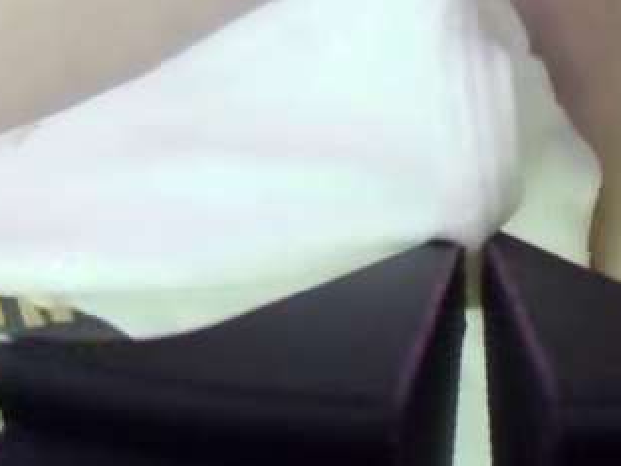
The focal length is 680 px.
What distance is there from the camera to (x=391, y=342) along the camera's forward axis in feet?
0.20

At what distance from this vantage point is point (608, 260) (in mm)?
177

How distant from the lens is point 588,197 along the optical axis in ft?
0.55

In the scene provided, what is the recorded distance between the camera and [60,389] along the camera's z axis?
0.05 m

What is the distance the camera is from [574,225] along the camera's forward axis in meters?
0.17

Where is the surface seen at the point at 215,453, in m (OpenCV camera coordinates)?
(-0.007, 0.015, 0.045)

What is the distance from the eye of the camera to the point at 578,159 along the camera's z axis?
0.16 metres

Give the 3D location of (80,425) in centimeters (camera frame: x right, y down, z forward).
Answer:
(-1.7, 1.4, 4.7)

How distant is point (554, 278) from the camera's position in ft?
0.25

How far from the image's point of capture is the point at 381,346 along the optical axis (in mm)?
60

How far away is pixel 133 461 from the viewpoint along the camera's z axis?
0.05 metres
